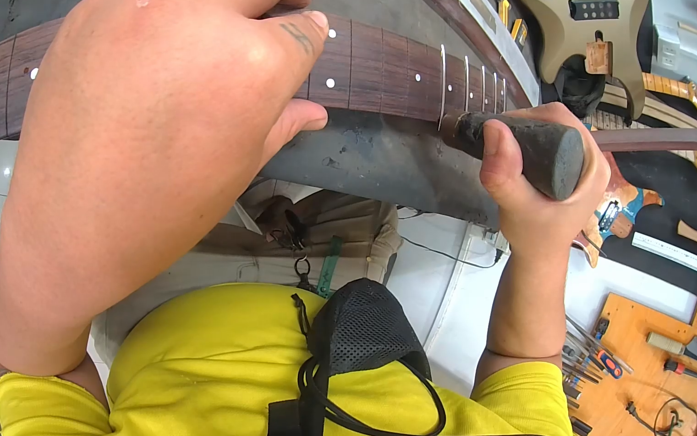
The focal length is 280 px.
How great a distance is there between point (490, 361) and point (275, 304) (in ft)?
0.951

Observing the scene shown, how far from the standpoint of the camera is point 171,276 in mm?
291

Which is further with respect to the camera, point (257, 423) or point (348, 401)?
point (348, 401)

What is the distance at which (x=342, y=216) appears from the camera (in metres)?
0.519

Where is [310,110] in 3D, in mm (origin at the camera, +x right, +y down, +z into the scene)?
(-17, -50, 125)

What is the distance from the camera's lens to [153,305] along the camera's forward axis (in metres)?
0.264

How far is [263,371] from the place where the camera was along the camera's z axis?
209mm

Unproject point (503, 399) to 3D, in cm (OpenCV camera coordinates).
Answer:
(17.0, 19.3, 22.3)

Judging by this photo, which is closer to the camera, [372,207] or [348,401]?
[348,401]

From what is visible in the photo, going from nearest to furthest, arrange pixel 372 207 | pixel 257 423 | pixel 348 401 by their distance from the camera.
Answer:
pixel 257 423
pixel 348 401
pixel 372 207

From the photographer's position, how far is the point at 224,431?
0.414 ft

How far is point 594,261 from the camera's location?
1.628ft

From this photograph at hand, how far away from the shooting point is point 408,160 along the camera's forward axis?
0.221 meters

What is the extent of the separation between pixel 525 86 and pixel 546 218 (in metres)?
0.274

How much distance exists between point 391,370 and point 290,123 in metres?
0.247

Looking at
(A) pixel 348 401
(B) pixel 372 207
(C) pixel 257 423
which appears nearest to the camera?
(C) pixel 257 423

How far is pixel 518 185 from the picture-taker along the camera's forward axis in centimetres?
13.4

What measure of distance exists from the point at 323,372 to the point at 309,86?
201 mm

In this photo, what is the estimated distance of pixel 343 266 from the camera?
47.2 cm

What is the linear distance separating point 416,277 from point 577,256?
56.3 cm

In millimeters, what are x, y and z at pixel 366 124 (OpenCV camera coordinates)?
(13, -64, 186)

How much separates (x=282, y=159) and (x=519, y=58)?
1.121 ft
